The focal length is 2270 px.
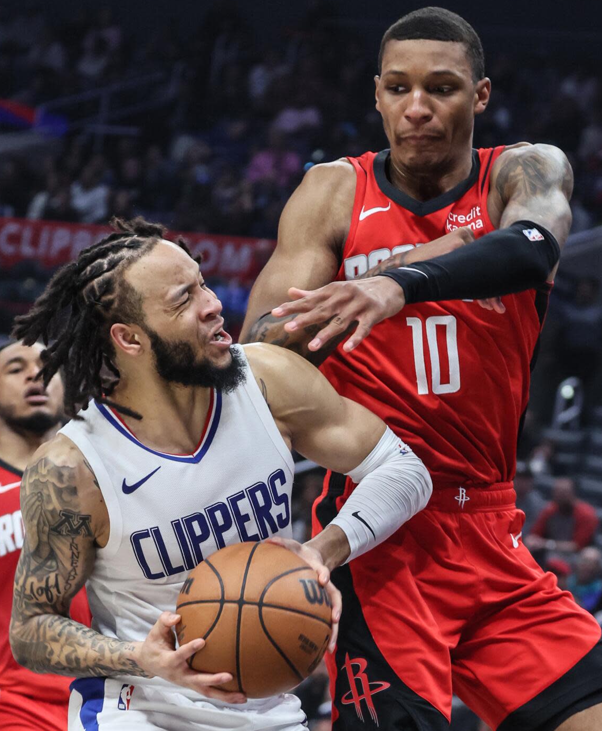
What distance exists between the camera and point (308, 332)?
6446mm

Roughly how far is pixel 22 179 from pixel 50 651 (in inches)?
890

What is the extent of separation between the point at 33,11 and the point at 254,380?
2829 cm

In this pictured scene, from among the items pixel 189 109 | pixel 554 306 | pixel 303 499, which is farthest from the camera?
pixel 189 109

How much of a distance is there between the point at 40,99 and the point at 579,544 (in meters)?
15.6

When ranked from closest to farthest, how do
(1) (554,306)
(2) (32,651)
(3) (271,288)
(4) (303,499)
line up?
(2) (32,651)
(3) (271,288)
(4) (303,499)
(1) (554,306)

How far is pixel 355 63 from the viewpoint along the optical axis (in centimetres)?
2926

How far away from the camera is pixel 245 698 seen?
5237 mm

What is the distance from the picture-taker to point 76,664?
5.56 m

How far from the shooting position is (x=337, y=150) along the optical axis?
2627cm

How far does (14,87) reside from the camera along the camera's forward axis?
31887 millimetres

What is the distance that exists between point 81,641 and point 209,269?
1629 centimetres

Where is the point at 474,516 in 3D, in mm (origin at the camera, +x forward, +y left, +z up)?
(6503, -498, -434)

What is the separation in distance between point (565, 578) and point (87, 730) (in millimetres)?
9905

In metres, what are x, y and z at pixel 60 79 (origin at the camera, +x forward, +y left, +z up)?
(31.28, 3.32, 3.94)

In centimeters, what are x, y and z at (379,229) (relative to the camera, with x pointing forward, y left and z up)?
(667, -23, 40)

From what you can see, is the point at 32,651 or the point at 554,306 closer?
the point at 32,651

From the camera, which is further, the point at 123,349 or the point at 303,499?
the point at 303,499

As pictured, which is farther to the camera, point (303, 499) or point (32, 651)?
point (303, 499)

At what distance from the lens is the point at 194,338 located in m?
5.93

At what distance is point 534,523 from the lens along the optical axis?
712 inches

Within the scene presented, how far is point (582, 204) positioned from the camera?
83.1 ft

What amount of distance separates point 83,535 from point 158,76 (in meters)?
25.7
